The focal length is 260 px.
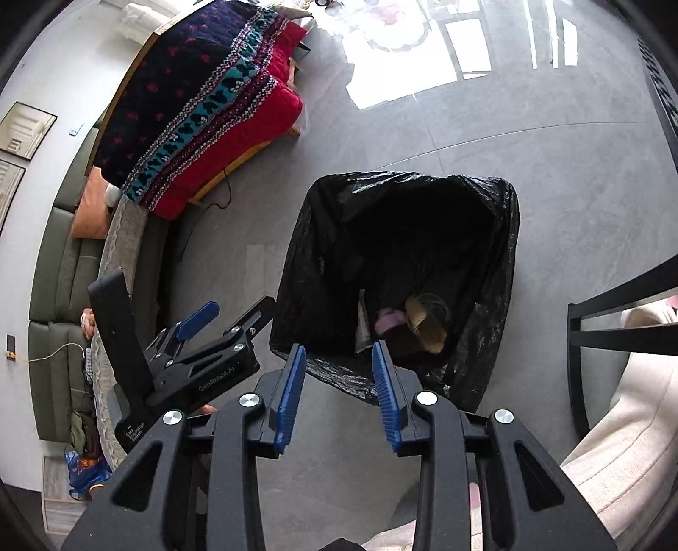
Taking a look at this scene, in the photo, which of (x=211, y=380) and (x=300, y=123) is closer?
(x=211, y=380)

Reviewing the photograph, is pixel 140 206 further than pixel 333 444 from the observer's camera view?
Yes

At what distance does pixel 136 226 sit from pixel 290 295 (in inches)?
38.77

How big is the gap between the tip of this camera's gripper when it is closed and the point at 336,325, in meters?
0.387

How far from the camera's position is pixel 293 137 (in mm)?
873

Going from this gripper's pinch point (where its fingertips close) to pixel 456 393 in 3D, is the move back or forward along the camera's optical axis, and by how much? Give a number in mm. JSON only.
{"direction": "forward", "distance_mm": 179}

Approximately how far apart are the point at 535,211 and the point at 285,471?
939 mm

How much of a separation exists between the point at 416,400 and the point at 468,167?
0.610 m

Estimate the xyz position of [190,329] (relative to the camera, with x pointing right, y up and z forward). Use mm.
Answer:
(-152, -45, 232)

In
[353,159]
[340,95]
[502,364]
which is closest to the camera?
[502,364]

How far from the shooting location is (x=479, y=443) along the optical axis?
0.203 feet

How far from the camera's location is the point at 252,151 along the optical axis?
0.897m

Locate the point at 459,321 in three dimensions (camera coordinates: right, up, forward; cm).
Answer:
(21.7, -6.5, 43.7)

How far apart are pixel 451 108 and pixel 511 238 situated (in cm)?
53.6

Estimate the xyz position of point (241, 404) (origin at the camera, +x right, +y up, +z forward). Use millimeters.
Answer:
(-32, -38, 73)

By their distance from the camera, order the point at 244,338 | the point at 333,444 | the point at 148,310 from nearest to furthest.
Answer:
the point at 244,338 → the point at 333,444 → the point at 148,310

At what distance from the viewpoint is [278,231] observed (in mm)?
797

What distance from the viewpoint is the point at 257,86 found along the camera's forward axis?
22.94 inches

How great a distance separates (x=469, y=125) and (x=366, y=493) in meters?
0.974

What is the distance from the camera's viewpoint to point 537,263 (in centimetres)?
41.0

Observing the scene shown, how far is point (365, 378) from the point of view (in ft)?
1.217

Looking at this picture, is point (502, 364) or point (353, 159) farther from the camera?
point (353, 159)

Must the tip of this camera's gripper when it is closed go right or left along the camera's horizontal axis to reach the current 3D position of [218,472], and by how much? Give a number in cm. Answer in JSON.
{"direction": "left", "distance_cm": 3.1}

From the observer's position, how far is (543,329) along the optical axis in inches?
15.15

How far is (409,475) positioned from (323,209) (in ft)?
1.949

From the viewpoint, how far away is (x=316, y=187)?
1.439ft

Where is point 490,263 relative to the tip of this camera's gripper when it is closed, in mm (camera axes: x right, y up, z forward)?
(210, 67, 193)
